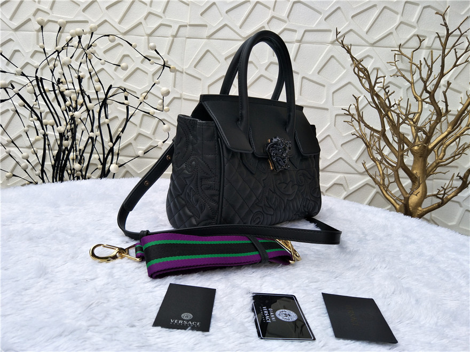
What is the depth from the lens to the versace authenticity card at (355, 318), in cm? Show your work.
Edges: (322, 293), (397, 342)
Physical size across the line of sight: about 10.1 cm
Size in the image = sqrt((397 - 322)^2 + (342 - 293)^2) = 90 px
Focal length: about 330 px
Distance = focal length * physical size / size in the image = 330 * 10.1 / 90 = 37.0 cm
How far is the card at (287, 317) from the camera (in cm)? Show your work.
Edges: (252, 294), (315, 340)
Physical size across the line of sight: about 8.4 cm
Size in the image = sqrt((315 - 252)^2 + (340 - 294)^2) = 78 px
Distance = focal length * physical size / size in the image = 330 * 8.4 / 78 = 35.5 cm
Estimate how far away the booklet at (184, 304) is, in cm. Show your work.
Edges: (160, 306), (212, 312)
Physical size across the line of sight: about 5.8 cm
Size in the image = sqrt((212 - 160)^2 + (312 - 306)^2) = 52 px
Distance = focal length * physical size / size in the image = 330 * 5.8 / 52 = 36.8 cm
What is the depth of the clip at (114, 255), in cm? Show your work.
Edges: (91, 258), (141, 258)
Physical size across the line of sight: about 7.1 cm
Size in the image = 141 - 91 = 50 px
Distance = focal length * physical size / size in the image = 330 * 7.1 / 50 = 46.9 cm
